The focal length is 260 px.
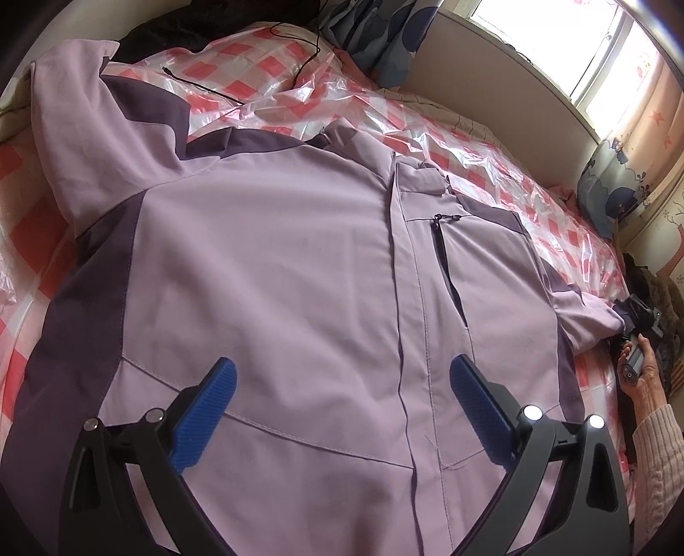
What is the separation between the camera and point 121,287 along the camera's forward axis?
11.7cm

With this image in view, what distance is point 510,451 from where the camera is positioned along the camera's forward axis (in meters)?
0.054

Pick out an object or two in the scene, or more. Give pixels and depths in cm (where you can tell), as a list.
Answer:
- black cable [317,51]
- red-and-white checked plastic sheet [483,158]: 54.6 cm
- lilac jacket [274,274]

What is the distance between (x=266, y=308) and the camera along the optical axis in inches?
6.05

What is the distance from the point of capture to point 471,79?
609 mm

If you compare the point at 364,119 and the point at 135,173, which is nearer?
the point at 135,173

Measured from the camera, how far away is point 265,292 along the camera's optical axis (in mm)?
162

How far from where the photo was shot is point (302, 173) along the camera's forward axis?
257 millimetres

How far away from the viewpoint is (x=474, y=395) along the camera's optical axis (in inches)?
3.20

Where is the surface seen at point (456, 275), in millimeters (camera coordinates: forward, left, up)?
(248, -115, 10)

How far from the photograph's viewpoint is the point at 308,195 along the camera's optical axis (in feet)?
0.788

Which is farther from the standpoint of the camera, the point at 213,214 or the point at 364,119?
the point at 364,119

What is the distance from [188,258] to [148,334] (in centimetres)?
5.6

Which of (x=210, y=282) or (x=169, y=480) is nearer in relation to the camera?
(x=169, y=480)

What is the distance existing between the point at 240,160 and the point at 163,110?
0.114 metres

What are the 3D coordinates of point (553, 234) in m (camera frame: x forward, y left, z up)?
(0.541, -0.585, 0.142)

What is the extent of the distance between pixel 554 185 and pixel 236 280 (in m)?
1.259

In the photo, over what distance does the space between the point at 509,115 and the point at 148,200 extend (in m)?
1.076
